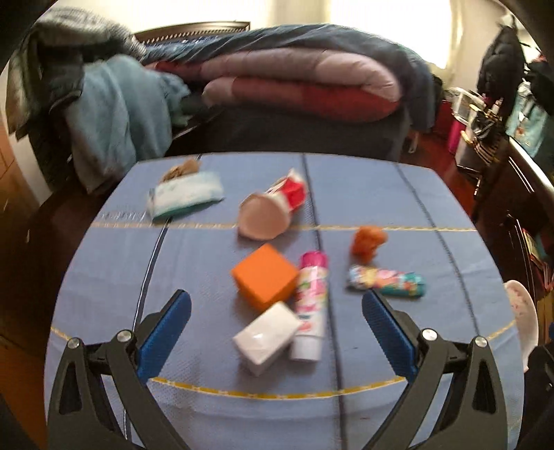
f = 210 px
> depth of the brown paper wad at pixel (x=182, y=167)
24.3 cm or so.
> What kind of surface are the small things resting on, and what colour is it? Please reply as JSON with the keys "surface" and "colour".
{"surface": "table", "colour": "greyish blue"}
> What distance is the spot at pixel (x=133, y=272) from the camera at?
Close to 17.8 cm.
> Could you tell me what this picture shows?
A gripper with blue-padded fingers reaches over a table scattered with small colourful objects, with piled bedding in the room behind.
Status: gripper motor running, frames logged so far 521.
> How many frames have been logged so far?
So far, 521 frames have been logged.
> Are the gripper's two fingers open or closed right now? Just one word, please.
Open
